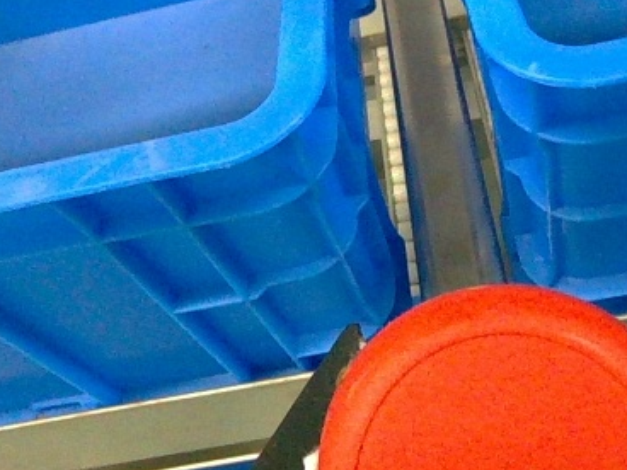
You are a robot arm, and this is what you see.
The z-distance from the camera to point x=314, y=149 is 20.0 centimeters.
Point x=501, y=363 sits 6.7 centimeters from the camera.
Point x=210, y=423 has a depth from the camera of 33.1 centimeters.
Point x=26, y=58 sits 53.3 centimeters from the camera.
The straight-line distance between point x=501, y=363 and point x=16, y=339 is 23.7 centimeters.
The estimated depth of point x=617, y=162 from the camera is 19.7 centimeters.
